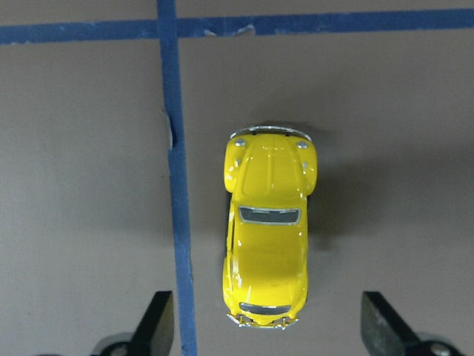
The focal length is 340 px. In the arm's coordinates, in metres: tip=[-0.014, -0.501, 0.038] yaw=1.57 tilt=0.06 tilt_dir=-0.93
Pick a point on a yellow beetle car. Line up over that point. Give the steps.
Yellow beetle car: pixel (270, 163)
Going straight down, the gripper lands at: (265, 294)
Offset right in the image: about 0.004 m
Offset up in the image: about 0.063 m
Image right, in the arm's axes = (cos(yaw), sin(yaw)) = (cos(1.57), sin(1.57)) = (0.001, 1.000)
Image up, in the arm's axes = (-sin(yaw), cos(yaw)) = (-1.000, 0.001)
Move = offset right * image right + offset up * image up = 0.004 * (0.001, 1.000) + 0.063 * (-1.000, 0.001) = (-0.063, 0.004) m
New position = tip + move = (-0.014, -0.501) + (-0.063, 0.004) = (-0.077, -0.497) m
Distance to move = sqrt((-0.063)^2 + 0.004^2) = 0.063 m
Lined up before moving (within 0.02 m)? 0.063 >= 0.02, so no
